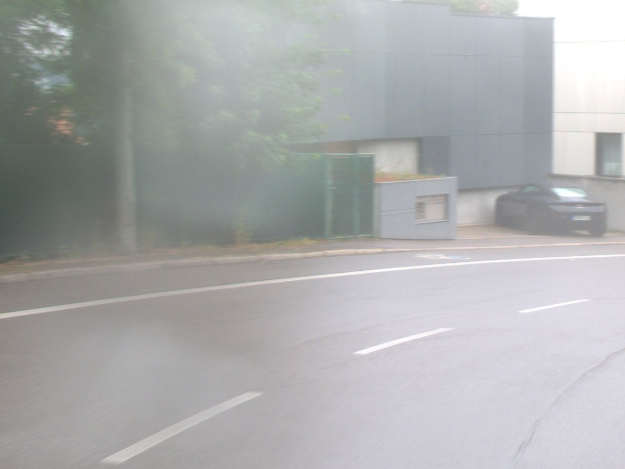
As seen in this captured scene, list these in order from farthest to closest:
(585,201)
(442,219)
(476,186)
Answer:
(476,186), (585,201), (442,219)

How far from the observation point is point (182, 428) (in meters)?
9.69

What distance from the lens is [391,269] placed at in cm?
2570

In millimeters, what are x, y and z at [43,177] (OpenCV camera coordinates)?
(-4070, -857, 23494)

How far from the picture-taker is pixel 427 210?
111ft

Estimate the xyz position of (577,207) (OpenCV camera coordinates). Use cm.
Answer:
(656, -67, 3846)

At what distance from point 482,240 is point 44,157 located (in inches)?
549

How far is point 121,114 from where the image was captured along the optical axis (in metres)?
26.3

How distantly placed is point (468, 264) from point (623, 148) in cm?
2295

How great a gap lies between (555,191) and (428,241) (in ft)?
24.8

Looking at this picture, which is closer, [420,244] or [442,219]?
[420,244]

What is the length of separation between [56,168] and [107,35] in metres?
2.16

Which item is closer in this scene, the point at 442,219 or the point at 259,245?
the point at 259,245

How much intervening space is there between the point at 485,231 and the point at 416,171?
237cm

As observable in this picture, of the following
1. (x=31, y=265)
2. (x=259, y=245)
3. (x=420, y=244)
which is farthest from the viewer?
(x=420, y=244)

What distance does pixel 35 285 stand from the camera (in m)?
20.1

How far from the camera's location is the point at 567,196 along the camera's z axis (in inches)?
1522

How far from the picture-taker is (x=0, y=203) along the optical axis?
73.9ft

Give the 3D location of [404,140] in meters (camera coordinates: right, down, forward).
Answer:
(2.37, -2.37, 39.66)

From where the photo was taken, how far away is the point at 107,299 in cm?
1831

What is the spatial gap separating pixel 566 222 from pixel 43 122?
16013 millimetres

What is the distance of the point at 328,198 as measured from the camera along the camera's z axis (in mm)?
31061

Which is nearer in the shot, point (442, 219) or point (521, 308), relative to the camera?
point (521, 308)
